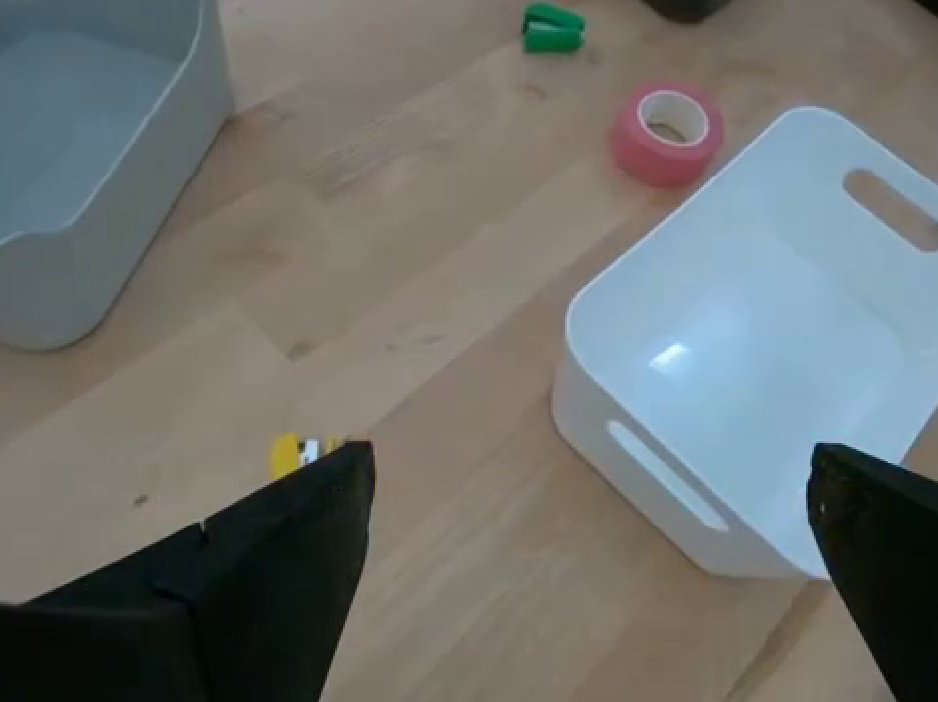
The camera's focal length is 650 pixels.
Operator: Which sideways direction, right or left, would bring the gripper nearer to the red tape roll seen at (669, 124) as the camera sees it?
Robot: right
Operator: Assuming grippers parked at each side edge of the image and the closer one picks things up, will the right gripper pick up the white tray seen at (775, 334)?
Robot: yes
